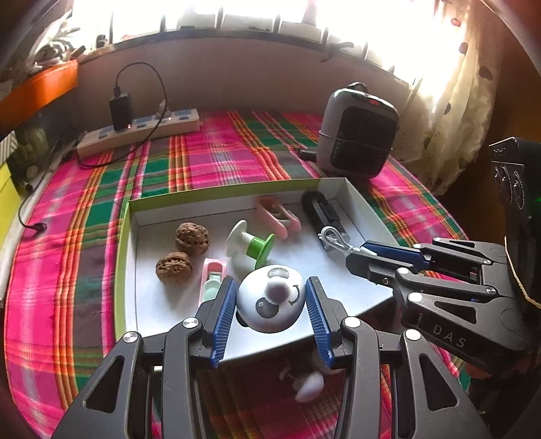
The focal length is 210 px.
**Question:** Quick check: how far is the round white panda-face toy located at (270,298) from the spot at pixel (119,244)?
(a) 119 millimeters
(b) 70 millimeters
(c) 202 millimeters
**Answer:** (a) 119 millimeters

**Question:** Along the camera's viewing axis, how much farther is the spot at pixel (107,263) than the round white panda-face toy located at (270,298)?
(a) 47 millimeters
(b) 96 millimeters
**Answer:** (a) 47 millimeters

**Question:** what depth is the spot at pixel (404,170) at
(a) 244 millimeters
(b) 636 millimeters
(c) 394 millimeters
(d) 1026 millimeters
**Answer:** (c) 394 millimeters

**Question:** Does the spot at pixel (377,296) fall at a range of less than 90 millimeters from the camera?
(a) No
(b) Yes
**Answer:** (a) No

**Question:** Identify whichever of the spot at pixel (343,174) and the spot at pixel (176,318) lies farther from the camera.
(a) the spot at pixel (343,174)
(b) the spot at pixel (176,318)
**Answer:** (a) the spot at pixel (343,174)

